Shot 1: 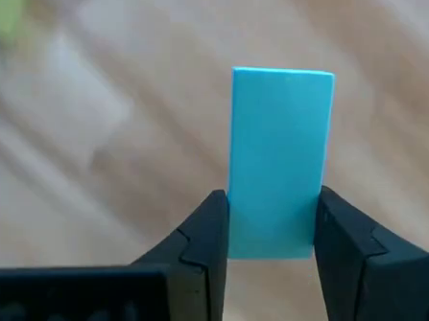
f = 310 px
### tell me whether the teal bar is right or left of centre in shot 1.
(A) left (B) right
(B)

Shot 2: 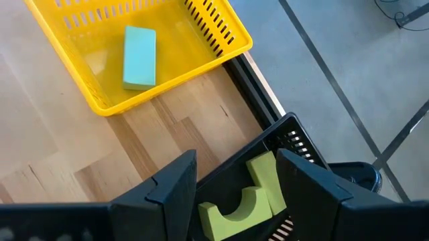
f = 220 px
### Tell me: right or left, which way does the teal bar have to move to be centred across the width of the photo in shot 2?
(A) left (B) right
(B)

